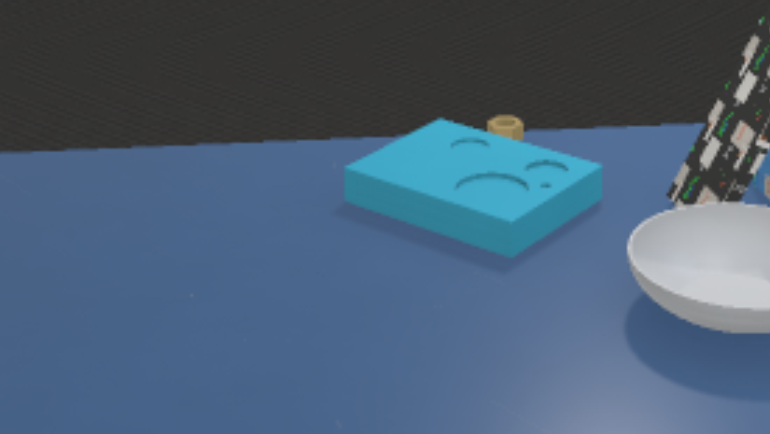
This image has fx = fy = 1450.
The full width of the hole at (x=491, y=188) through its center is 2.1 inches.
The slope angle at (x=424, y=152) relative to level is 0°.
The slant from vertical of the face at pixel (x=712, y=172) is 26°.
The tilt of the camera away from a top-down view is 64°.
